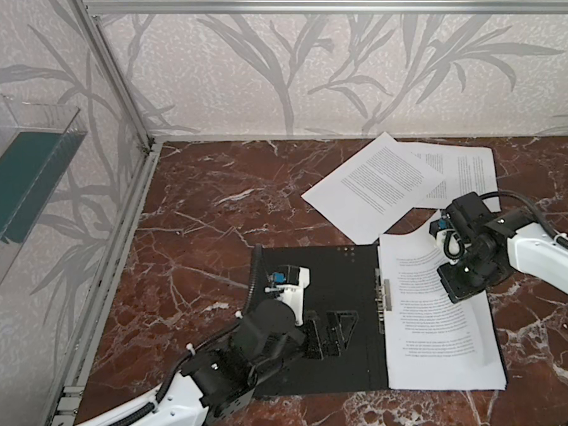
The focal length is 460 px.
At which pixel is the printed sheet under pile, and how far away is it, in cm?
(372, 192), 112.4 cm
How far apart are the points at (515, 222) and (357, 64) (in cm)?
59.8
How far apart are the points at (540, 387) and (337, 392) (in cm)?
36.8
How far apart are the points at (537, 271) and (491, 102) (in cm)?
68.1
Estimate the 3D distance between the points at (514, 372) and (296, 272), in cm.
46.1
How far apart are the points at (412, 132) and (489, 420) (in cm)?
72.1
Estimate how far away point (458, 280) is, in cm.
81.1
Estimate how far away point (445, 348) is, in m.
0.882
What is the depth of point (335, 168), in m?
1.171
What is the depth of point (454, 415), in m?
0.813
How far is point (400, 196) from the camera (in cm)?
112.1
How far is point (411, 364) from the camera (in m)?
0.851
